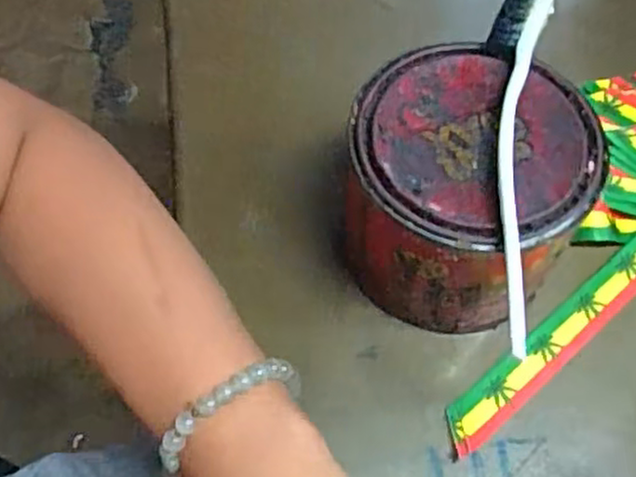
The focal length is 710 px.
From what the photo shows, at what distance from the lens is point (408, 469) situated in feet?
1.018

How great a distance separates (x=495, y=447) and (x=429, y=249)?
100 millimetres

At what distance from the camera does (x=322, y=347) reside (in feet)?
1.122

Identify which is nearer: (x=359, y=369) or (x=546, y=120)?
(x=546, y=120)

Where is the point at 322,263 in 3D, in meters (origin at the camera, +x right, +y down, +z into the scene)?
(0.002, 0.013, 0.364)

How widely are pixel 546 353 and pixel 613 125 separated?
0.137m

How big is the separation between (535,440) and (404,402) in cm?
6.0

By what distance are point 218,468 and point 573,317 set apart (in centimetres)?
18.5

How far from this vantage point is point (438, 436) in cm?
31.6

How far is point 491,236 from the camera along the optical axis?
26.9 cm

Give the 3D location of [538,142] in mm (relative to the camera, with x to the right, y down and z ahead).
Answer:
(91, -40, 292)

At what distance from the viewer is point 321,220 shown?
1.212ft

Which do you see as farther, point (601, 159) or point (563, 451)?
point (563, 451)

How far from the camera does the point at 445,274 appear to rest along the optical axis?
29.3 centimetres

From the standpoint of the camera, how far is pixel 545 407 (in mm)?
324

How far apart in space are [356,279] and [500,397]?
8.9cm

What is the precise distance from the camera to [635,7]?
0.483 m

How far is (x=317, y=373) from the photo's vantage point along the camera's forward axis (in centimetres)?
33.6

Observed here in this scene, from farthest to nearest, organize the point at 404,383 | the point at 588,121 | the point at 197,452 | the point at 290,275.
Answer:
the point at 290,275 → the point at 404,383 → the point at 588,121 → the point at 197,452

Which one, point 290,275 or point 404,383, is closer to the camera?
point 404,383

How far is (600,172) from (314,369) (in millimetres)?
154

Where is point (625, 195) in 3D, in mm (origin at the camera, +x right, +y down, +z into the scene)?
(160, -23, 368)

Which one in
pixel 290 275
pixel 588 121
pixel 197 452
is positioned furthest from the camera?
pixel 290 275
